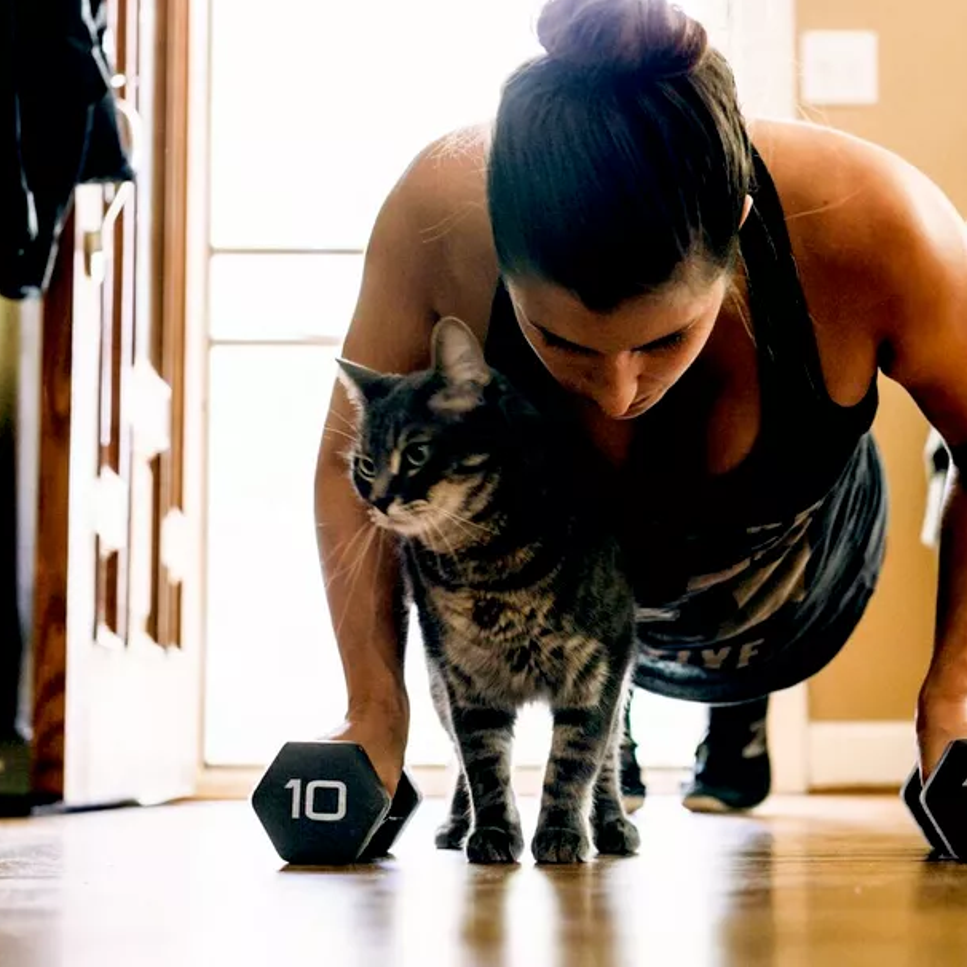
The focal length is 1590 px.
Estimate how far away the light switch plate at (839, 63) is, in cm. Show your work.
Opposite edges: (798, 68), (879, 68)
Physical size ≈ 15.3 cm
Size in pixels = 879 − 798 = 81 px
Distance from the camera = focal length × physical size ÷ size in pixels = 1590 × 15.3 ÷ 81 = 300.3 cm
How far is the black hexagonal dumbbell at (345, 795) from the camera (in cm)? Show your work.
Opposite edges: (251, 801), (419, 801)
Physical size ≈ 12.0 cm
Size in pixels = 419 − 251 = 168 px
Distance from the camera = focal length × physical size ÷ size in pixels = 1590 × 12.0 ÷ 168 = 113.6 cm
